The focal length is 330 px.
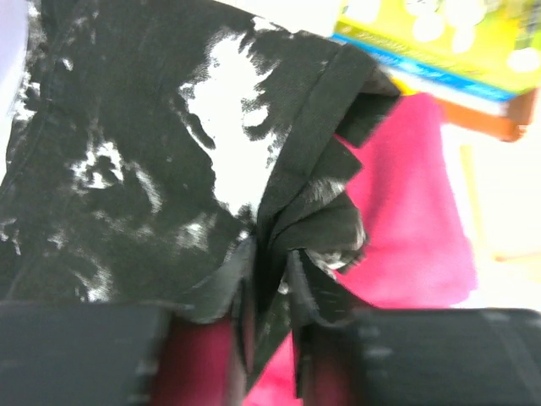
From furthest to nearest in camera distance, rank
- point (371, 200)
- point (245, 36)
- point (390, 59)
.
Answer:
point (390, 59) → point (371, 200) → point (245, 36)

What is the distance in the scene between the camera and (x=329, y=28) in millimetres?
319

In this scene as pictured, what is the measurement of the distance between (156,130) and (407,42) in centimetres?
26.6

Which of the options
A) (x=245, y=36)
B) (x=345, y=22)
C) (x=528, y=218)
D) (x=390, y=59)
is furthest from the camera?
(x=528, y=218)

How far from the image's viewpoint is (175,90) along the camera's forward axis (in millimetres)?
147

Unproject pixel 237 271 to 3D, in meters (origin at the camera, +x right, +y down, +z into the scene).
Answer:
(-0.012, 0.021, 0.103)

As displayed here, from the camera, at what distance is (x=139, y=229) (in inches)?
5.72

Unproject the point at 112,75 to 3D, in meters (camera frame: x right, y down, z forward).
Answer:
(-0.076, -0.060, 0.153)

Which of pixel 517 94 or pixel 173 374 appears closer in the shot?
pixel 173 374

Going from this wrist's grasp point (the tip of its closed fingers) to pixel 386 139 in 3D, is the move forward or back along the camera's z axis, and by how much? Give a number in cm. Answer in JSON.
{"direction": "forward", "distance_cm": 8.3}

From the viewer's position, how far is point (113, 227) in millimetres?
149

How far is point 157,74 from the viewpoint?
147 mm

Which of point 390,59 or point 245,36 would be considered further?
point 390,59

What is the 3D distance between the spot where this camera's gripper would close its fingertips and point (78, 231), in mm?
90

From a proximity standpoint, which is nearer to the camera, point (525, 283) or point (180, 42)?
point (180, 42)

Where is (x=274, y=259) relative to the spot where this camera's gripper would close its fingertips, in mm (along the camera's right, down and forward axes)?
(1, 2, -22)

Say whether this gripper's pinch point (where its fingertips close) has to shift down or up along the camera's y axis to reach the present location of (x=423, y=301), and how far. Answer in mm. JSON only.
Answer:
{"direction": "down", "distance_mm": 50}

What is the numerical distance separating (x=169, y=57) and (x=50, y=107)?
0.069 meters

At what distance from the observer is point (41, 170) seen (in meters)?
0.162

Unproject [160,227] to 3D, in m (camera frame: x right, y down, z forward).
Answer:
(-0.050, 0.010, 0.143)

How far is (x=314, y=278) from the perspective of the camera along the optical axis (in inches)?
3.78

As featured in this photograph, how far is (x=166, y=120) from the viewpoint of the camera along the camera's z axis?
147 millimetres

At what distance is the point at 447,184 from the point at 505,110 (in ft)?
0.663

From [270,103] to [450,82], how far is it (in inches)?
11.34

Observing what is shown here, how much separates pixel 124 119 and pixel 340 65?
98mm

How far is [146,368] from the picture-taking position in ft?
0.114

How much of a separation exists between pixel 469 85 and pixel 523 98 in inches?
2.40
